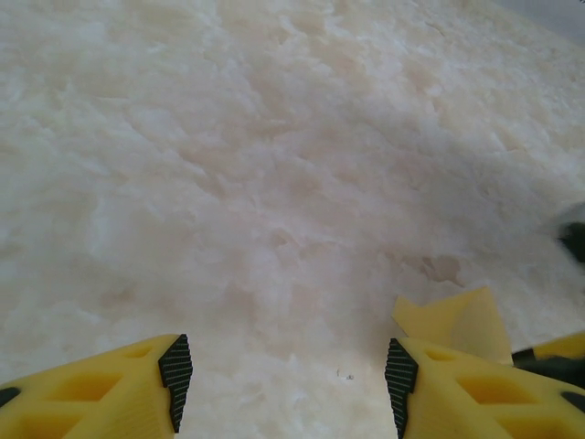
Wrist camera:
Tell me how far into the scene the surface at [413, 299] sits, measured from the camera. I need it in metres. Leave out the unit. 0.289
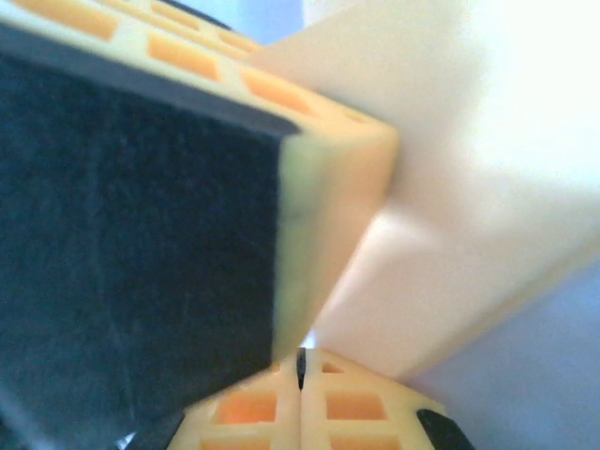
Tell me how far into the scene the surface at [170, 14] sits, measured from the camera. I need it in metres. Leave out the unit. 0.070
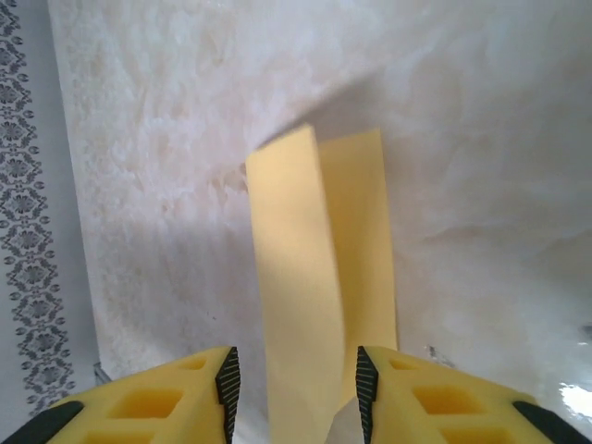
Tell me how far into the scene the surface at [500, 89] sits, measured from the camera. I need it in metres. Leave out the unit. 0.110
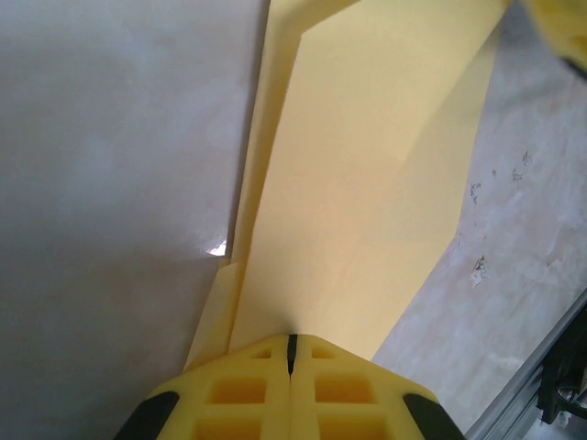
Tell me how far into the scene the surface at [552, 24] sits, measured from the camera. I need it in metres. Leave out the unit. 0.070
